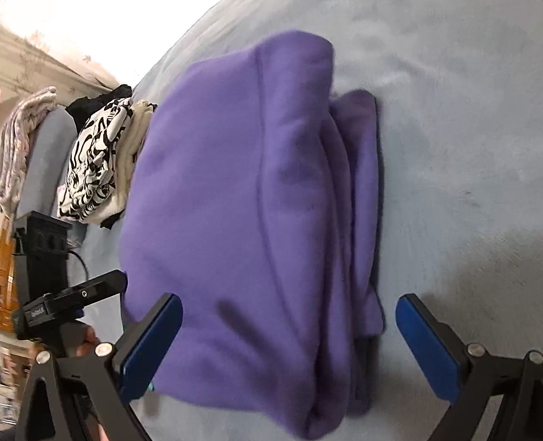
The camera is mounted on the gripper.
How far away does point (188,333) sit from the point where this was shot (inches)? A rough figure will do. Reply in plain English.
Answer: The range from the camera to point (188,333) is 6 inches.
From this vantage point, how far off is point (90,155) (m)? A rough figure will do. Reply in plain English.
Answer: Measured from the camera, point (90,155) is 0.49 metres away.
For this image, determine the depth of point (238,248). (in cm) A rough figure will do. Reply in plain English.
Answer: The z-distance from the camera to point (238,248) is 14 centimetres.
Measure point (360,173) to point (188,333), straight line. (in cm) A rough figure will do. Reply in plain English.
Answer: From point (360,173) to point (188,333) it is 16 centimetres.
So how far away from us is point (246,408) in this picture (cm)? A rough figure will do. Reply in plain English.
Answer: Measured from the camera, point (246,408) is 12 centimetres away.
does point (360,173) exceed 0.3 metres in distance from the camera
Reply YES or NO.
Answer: NO
